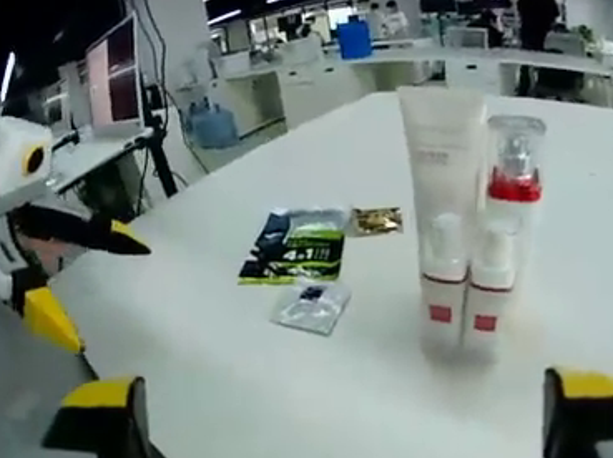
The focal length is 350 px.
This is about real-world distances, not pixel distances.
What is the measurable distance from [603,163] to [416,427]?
56.5 centimetres

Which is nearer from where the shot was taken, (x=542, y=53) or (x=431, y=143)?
(x=431, y=143)

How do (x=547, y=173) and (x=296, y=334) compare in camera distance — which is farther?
(x=547, y=173)

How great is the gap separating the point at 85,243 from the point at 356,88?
8.910 ft

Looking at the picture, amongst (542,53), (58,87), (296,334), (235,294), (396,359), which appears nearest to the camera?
(396,359)

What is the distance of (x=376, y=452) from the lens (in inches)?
7.43

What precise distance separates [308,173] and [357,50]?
2554 mm

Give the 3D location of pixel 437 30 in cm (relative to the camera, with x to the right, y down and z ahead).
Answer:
(180.2, -284.2, 412.4)

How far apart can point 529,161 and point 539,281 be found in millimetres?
155

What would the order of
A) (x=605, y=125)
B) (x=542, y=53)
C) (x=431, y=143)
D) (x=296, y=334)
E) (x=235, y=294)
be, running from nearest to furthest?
(x=431, y=143), (x=296, y=334), (x=235, y=294), (x=605, y=125), (x=542, y=53)

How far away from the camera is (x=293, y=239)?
425mm

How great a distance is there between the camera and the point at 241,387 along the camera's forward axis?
25.6cm

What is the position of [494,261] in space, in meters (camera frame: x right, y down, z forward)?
(0.108, 0.019, 0.180)

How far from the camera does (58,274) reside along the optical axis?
481mm

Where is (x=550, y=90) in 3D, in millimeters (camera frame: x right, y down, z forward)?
(2005, -1166, 2210)

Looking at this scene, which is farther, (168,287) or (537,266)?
(168,287)

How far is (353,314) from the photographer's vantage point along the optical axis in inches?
11.96

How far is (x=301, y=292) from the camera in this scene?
342 mm

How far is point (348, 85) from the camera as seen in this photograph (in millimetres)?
2624

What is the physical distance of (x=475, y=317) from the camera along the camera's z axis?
0.657ft

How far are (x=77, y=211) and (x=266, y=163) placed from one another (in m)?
0.472

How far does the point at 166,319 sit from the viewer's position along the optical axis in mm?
345

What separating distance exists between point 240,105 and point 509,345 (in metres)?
3.867
